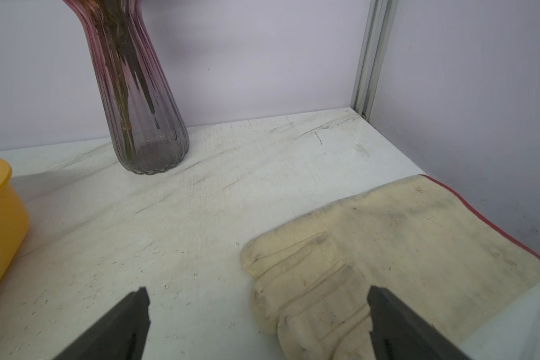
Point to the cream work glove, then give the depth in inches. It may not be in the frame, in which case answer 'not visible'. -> <395, 239>, 9 inches
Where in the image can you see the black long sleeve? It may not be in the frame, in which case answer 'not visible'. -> not visible
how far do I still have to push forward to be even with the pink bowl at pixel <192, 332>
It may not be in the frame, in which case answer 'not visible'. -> not visible
